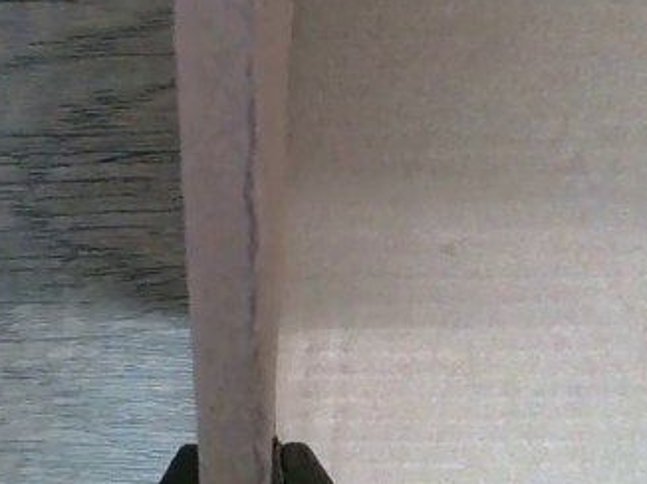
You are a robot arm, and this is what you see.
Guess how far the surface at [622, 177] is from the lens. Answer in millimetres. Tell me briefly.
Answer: Around 114 mm.
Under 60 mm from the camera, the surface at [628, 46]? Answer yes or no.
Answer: no
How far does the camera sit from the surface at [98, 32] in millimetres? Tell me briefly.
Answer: About 100 mm from the camera.
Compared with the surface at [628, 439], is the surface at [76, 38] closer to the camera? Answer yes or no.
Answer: yes
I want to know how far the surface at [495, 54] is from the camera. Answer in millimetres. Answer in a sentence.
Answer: It's about 106 mm away.
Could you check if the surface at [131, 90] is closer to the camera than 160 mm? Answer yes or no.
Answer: yes
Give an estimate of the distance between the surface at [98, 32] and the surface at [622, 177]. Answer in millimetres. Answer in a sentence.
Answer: It comes to 75 mm.
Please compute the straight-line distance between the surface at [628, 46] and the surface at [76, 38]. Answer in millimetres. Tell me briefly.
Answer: Just about 74 mm.
